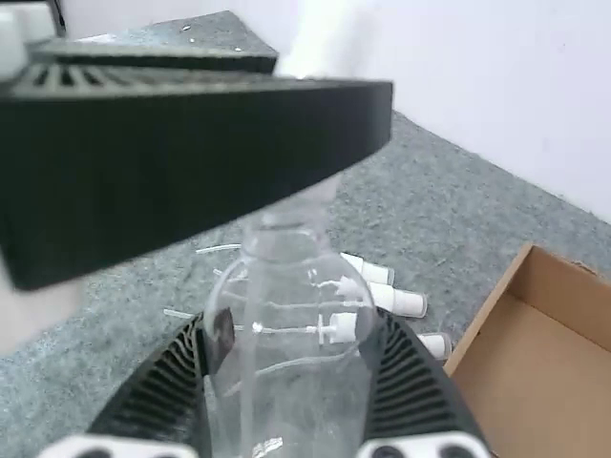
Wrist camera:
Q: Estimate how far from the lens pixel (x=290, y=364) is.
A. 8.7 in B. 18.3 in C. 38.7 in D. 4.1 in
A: D
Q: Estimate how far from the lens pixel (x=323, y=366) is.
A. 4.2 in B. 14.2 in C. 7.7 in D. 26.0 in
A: A
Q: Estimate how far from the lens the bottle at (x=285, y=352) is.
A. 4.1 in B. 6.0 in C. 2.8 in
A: A
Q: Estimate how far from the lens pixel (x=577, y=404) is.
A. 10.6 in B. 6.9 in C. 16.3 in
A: A
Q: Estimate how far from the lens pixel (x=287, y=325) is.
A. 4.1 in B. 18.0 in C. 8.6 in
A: A
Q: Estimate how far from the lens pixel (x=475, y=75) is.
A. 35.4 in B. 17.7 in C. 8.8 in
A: B
